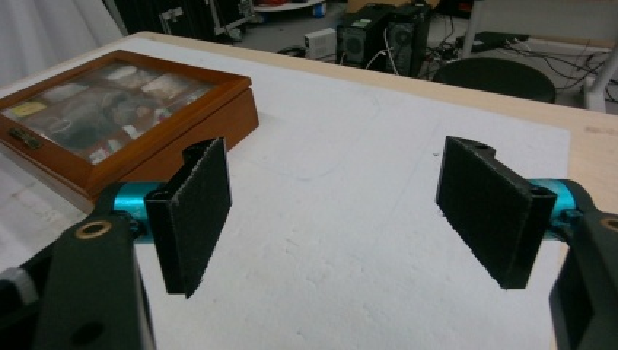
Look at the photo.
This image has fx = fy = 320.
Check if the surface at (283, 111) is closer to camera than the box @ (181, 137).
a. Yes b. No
b. No
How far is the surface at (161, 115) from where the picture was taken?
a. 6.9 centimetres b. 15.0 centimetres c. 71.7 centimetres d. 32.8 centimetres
d. 32.8 centimetres
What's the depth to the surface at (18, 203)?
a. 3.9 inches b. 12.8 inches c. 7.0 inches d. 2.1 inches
b. 12.8 inches
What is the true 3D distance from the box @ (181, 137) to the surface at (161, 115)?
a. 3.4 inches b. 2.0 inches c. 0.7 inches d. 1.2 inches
b. 2.0 inches
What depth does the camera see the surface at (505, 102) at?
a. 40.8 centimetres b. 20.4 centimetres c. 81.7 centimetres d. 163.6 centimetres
a. 40.8 centimetres
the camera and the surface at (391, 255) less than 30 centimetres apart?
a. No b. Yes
b. Yes
